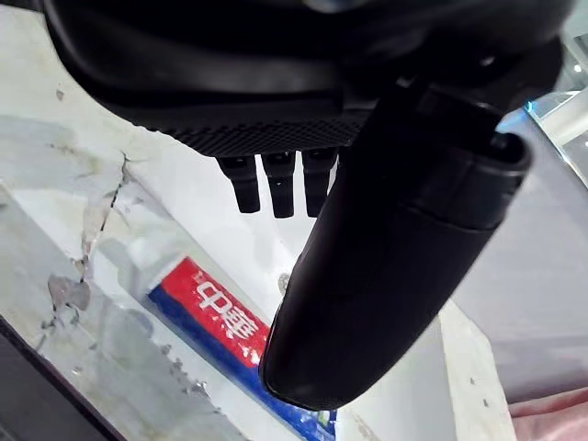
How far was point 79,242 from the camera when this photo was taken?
17.9cm

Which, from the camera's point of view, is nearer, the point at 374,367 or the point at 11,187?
the point at 374,367

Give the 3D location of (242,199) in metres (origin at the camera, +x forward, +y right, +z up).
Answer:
(0.149, -0.035, 0.018)

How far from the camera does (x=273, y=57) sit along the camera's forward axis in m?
0.046

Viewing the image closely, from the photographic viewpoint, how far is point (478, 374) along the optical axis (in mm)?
501

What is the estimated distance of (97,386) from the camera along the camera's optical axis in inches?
6.57

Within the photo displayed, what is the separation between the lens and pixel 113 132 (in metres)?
0.243

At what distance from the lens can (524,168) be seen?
0.045 metres

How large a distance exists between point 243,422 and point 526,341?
63.8 cm

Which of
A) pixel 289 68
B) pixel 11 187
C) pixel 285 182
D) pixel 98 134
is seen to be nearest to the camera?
pixel 289 68

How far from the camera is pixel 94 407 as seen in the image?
172mm

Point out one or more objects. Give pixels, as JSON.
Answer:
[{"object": "tube", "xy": [216, 317]}]

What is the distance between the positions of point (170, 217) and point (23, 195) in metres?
0.092

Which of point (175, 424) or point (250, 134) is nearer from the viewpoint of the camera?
point (250, 134)

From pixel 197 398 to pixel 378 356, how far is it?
0.546 ft

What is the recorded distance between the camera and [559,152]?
441mm

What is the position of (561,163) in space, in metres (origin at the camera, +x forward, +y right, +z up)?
(0.443, 0.406, 0.113)

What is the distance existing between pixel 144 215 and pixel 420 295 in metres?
0.230
